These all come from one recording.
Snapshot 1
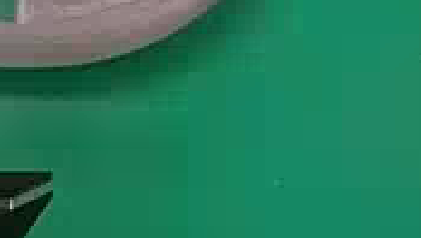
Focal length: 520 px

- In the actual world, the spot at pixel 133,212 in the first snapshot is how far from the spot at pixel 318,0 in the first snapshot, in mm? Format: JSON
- {"value_mm": 191}
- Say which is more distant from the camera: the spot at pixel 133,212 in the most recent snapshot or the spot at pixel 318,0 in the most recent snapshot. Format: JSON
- {"value": "spot at pixel 318,0 in the most recent snapshot"}
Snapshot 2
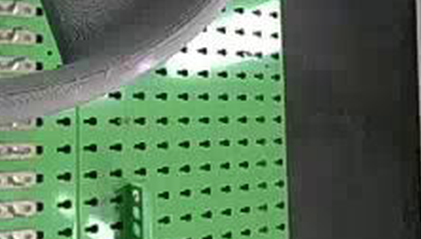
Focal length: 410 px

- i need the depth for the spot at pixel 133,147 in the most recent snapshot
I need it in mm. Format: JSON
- {"value_mm": 782}
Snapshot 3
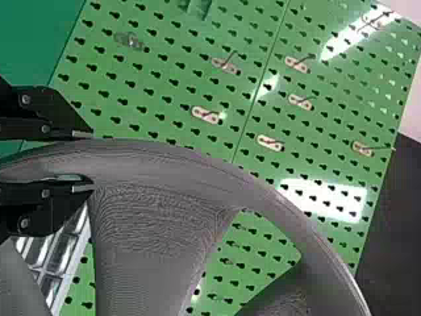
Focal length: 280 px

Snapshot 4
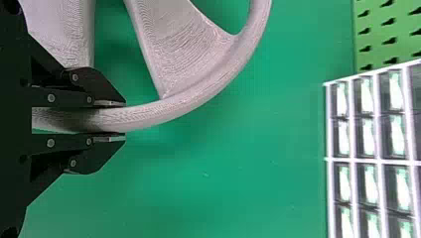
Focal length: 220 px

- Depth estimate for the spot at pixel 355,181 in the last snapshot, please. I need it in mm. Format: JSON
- {"value_mm": 380}
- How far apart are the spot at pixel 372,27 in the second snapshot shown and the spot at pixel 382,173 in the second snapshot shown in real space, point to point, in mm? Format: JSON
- {"value_mm": 427}
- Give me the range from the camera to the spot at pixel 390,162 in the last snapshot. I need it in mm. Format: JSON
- {"value_mm": 343}
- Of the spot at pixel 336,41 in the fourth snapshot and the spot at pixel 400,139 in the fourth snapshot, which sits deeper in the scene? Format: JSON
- {"value": "spot at pixel 336,41 in the fourth snapshot"}
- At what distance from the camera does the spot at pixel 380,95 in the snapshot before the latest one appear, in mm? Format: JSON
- {"value_mm": 905}
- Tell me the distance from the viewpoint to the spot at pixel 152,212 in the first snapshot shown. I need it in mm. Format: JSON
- {"value_mm": 291}
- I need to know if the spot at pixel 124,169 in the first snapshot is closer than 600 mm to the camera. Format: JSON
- {"value": true}
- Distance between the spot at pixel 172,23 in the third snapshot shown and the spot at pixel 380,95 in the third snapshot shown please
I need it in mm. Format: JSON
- {"value_mm": 677}
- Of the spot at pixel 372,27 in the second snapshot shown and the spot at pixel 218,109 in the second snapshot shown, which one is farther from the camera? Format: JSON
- {"value": "spot at pixel 372,27 in the second snapshot shown"}
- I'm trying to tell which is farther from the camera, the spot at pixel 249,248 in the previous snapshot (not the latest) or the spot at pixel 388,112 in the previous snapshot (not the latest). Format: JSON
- {"value": "spot at pixel 388,112 in the previous snapshot (not the latest)"}
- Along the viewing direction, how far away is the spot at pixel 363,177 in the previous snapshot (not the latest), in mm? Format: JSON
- {"value_mm": 878}
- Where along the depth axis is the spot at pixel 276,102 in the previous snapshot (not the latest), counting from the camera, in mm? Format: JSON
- {"value_mm": 815}
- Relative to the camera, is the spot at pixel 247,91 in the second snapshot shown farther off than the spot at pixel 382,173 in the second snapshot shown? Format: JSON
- {"value": false}
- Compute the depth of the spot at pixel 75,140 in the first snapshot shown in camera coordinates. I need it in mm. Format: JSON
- {"value_mm": 280}
